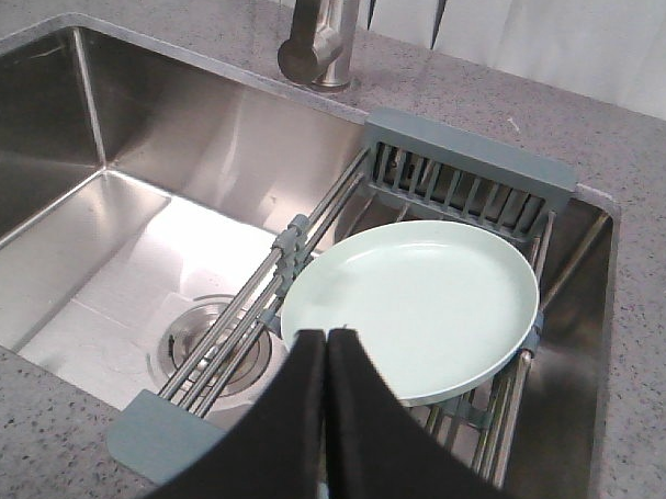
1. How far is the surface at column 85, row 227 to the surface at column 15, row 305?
122 millimeters.
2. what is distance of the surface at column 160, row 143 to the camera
650 millimeters.
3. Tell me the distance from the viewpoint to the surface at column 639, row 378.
329 millimeters.
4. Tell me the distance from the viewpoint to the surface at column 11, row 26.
552 millimeters.
